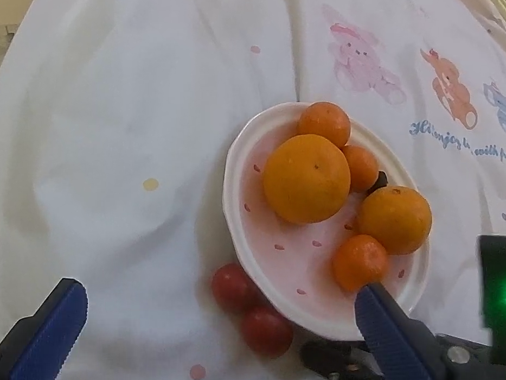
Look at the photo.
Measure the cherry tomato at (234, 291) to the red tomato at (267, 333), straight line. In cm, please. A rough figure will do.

Close to 3 cm.

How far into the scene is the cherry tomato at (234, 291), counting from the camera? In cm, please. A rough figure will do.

Approximately 20 cm.

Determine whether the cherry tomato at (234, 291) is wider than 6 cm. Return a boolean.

False

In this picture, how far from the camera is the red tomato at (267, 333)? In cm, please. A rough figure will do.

Looks like 19 cm.

